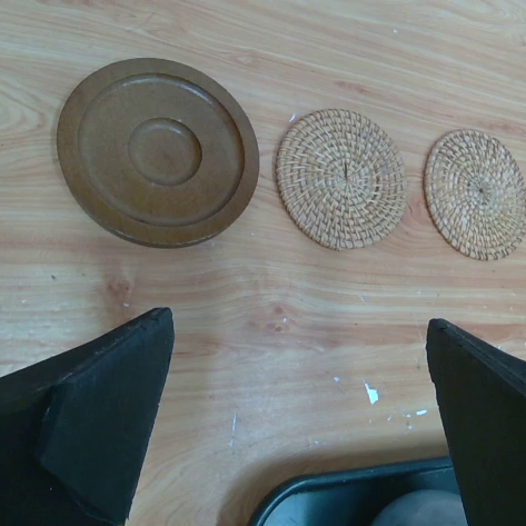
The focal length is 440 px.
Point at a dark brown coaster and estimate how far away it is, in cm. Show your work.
Location: (158, 150)
Edges: (58, 152), (257, 152)
Apparent size = 257 - 58 = 199 px
Physical size ~ 10.8 cm
Depth = focal length * physical size / apparent size = 440 * 10.8 / 199 = 23.9 cm
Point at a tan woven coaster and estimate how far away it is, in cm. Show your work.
Location: (341, 182)
Edges: (315, 113), (367, 244)
Apparent size = sqrt((367 - 315)**2 + (244 - 113)**2) = 141 px
Physical size ~ 9.5 cm
Depth = focal length * physical size / apparent size = 440 * 9.5 / 141 = 29.6 cm
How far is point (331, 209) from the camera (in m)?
0.29
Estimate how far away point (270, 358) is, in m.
0.26
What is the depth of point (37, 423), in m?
0.07
